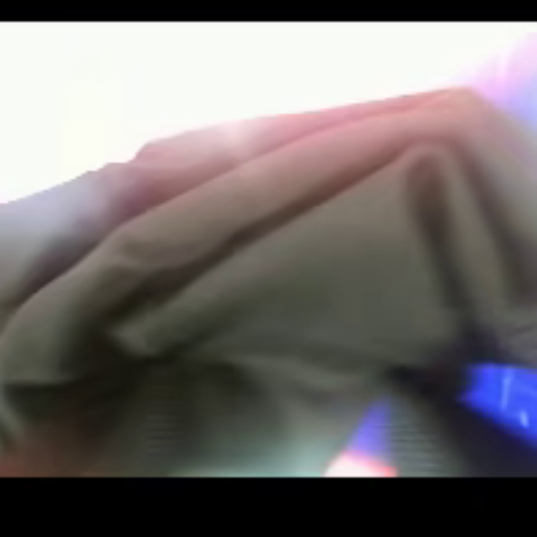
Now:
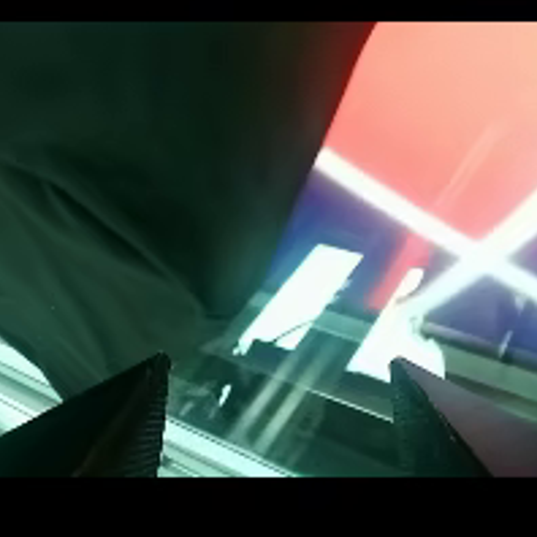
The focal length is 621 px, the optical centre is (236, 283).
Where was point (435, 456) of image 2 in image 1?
on the gripper
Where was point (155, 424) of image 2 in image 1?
on the gripper
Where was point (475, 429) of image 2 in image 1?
on the gripper
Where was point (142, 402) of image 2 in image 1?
on the gripper
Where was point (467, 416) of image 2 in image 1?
on the gripper
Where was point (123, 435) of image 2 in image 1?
on the gripper
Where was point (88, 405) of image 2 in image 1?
on the gripper
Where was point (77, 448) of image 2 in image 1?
on the gripper
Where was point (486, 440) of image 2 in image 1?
on the gripper
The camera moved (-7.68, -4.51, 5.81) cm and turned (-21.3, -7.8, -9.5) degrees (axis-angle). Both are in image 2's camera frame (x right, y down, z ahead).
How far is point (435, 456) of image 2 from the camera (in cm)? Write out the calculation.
In image 1: it moves with the camera, so can't triangulate
Depth ~ 13.4 cm
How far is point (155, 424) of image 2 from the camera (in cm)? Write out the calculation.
In image 1: it moves with the camera, so can't triangulate
Depth ~ 15.5 cm
